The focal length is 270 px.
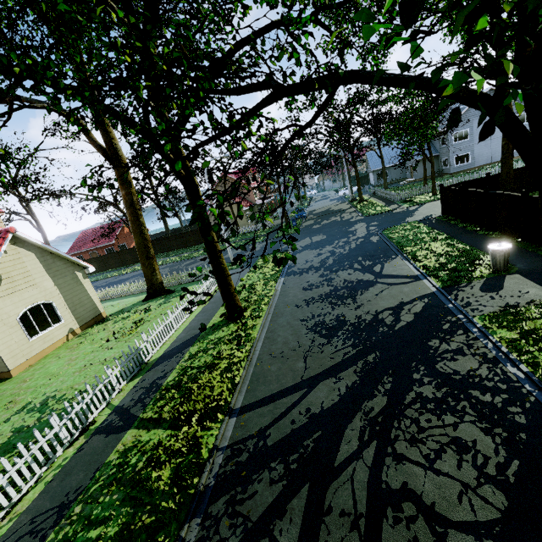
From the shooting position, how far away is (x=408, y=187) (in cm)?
3878

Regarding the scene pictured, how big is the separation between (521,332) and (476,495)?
4851 millimetres

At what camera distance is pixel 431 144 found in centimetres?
4188

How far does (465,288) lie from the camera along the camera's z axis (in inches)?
391

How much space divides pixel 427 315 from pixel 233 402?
22.3 feet

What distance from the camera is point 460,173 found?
37750 millimetres

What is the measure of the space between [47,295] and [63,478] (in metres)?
11.7

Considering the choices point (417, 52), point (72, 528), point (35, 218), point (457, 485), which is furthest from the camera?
point (35, 218)

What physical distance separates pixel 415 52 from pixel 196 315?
45.9 feet

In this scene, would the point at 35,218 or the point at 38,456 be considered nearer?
the point at 38,456

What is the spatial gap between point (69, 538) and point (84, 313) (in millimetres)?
14101

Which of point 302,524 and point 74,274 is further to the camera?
point 74,274

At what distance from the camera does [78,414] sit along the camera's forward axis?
791 centimetres

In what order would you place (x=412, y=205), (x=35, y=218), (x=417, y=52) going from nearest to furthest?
(x=417, y=52) → (x=412, y=205) → (x=35, y=218)

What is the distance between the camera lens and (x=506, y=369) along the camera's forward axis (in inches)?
247

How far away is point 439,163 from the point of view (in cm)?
4106

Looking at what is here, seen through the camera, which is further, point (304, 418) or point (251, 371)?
point (251, 371)

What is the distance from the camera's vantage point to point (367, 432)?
224 inches

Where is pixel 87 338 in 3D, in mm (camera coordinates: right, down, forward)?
(-10148, 3727, 15000)

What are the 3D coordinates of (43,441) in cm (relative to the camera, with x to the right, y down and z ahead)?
(-581, 436, 693)

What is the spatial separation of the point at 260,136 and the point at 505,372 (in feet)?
26.4

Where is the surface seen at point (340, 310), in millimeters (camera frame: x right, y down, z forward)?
(2782, 1587, 10922)

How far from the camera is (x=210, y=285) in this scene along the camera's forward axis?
17422 mm
